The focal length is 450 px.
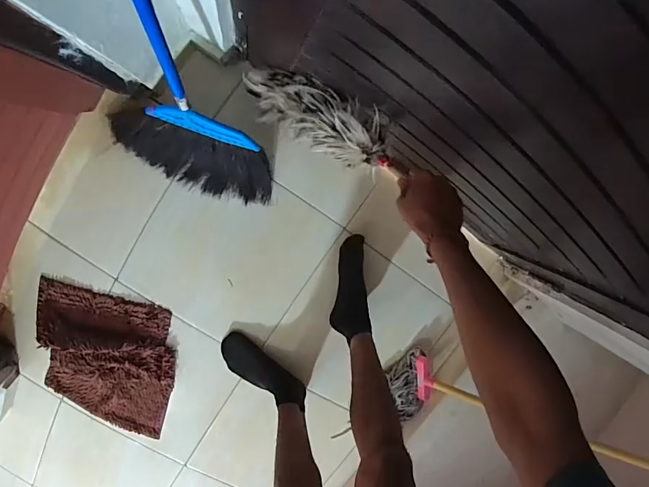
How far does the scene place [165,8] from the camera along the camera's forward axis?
0.66 metres

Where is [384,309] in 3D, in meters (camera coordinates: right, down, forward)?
(0.207, 0.227, 1.513)

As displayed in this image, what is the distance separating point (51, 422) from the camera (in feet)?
3.31

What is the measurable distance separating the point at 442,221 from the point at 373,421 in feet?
1.38

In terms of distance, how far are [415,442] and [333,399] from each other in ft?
0.89

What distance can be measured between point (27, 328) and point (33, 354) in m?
0.08

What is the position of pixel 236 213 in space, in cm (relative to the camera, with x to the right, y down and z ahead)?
(-20.1, -7.0, 100.4)

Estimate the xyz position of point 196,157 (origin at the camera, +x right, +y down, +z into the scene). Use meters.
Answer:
(-0.282, -0.193, 0.941)

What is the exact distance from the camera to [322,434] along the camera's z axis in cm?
117.7

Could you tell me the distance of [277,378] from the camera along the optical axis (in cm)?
108.3

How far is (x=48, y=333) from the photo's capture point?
3.033ft

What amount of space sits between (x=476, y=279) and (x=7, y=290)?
1.10 meters

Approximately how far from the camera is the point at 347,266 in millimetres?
1025

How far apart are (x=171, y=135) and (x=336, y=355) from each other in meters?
0.67

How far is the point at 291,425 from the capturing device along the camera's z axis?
94.4 cm

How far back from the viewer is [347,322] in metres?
1.04

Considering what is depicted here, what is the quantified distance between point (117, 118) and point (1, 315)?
22.35 inches

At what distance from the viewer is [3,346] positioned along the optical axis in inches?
35.44
